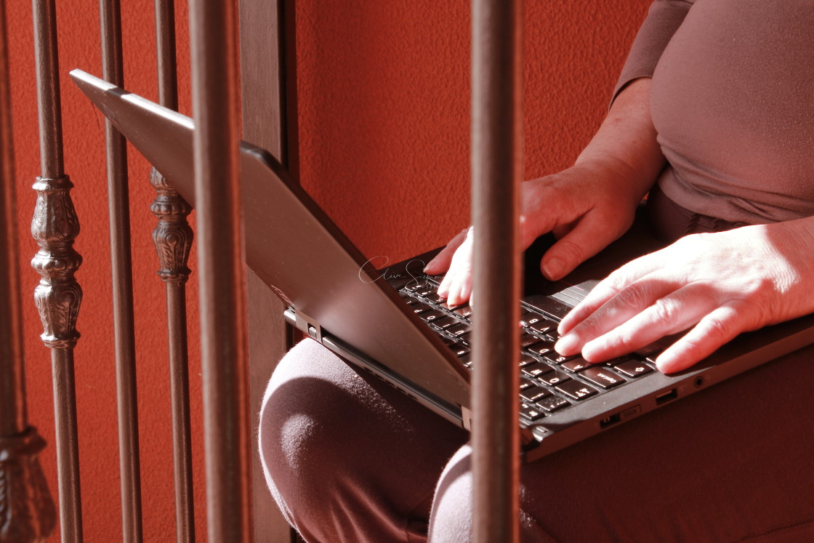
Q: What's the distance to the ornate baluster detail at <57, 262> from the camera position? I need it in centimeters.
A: 99.8cm
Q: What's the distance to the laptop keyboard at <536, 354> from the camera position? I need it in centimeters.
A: 84.5cm
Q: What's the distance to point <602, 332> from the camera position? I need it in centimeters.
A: 83.6cm
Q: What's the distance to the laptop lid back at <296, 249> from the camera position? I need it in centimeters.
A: 75.7cm
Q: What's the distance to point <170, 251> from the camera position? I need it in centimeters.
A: 106.6cm
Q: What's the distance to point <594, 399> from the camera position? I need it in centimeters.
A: 76.7cm
